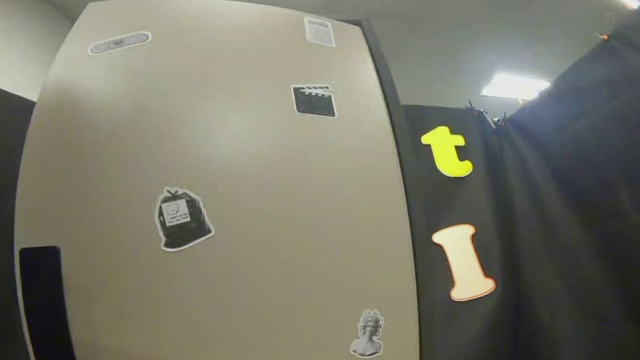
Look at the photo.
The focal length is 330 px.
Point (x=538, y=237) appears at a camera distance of 0.91 m.
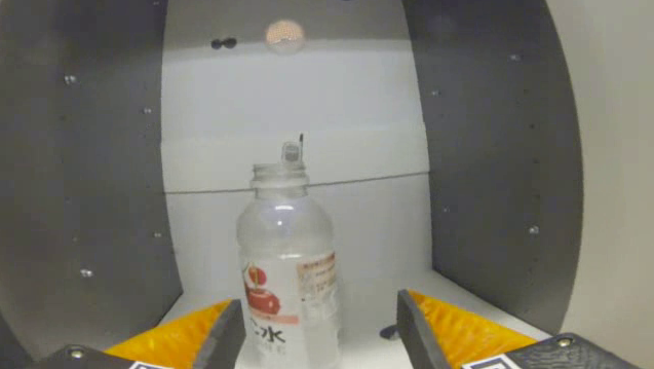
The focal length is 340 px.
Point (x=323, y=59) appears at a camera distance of 0.43 m.
